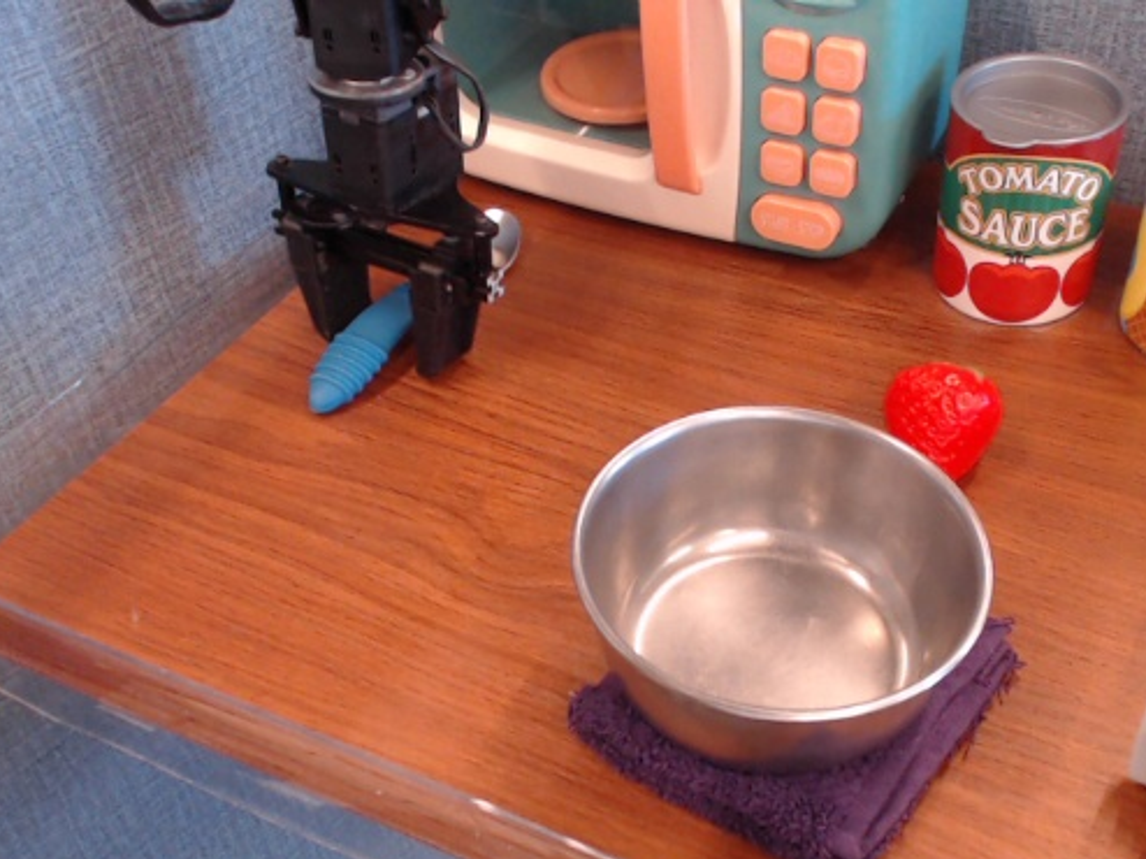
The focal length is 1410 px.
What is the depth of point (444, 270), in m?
0.51
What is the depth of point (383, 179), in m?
0.50
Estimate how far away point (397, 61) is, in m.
0.48
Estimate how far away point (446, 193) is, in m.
0.53
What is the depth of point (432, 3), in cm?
49.5
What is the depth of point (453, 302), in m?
0.52
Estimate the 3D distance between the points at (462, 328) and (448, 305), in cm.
3.0
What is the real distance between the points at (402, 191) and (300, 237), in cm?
5.0
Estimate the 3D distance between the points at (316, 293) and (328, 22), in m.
0.11
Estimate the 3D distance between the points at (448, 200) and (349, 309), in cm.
7.6
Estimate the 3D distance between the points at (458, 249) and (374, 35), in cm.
7.7
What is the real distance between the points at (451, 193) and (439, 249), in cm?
2.4
